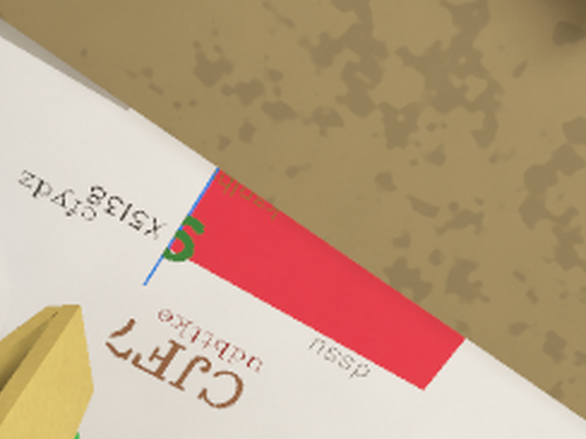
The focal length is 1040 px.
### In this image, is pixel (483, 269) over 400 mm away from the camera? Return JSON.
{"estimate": false}

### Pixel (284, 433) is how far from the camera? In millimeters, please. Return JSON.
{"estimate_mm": 270}

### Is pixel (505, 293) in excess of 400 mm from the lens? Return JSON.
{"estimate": false}

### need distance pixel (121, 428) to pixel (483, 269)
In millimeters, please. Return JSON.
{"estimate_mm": 103}

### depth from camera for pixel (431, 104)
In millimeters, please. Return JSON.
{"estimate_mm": 227}

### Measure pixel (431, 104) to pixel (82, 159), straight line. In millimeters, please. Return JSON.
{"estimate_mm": 80}

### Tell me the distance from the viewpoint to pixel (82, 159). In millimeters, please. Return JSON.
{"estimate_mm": 242}

